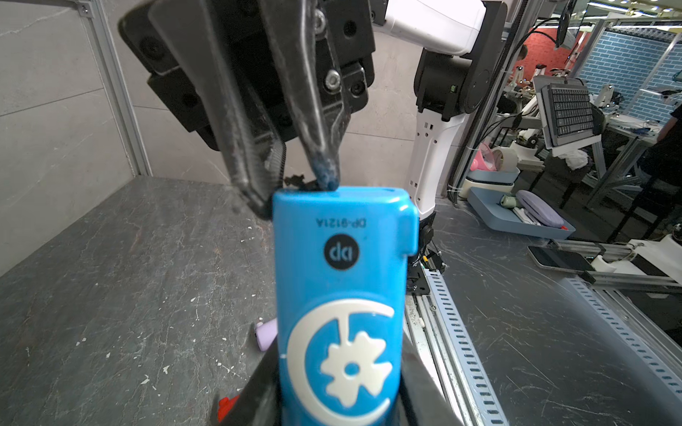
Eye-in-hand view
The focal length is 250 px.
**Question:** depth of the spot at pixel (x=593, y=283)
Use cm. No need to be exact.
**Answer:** 63 cm

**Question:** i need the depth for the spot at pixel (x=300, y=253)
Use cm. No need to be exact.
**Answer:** 6 cm

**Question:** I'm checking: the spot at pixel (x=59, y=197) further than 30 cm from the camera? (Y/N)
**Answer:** Y

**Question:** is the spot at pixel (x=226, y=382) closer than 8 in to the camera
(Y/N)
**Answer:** N

